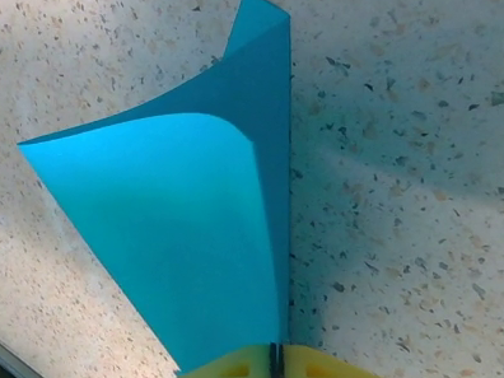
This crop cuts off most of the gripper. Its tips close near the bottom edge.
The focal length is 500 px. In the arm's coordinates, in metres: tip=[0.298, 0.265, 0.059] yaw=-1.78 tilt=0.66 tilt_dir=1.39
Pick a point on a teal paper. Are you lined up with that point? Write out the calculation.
Teal paper: at (208, 204)
Spot straight below the gripper: (400, 247)
Offset right in the image ~ -0.034 m
Offset up in the image ~ 0.016 m
Image right, in the arm's axes = (cos(yaw), sin(yaw)) = (cos(-1.78), sin(-1.78)) = (-0.208, -0.978)
Image up, in the arm's axes = (-sin(yaw), cos(yaw)) = (0.978, -0.208)
Move = offset right * image right + offset up * image up = -0.034 * (-0.208, -0.978) + 0.016 * (0.978, -0.208) = (0.023, 0.030) m
Target = tip + move = (0.298, 0.265) + (0.023, 0.030) = (0.321, 0.295) m
Distance to move = sqrt(0.023**2 + 0.030**2) = 0.038 m
Lined up (within 0.02 m)? 0.038 >= 0.02, so no
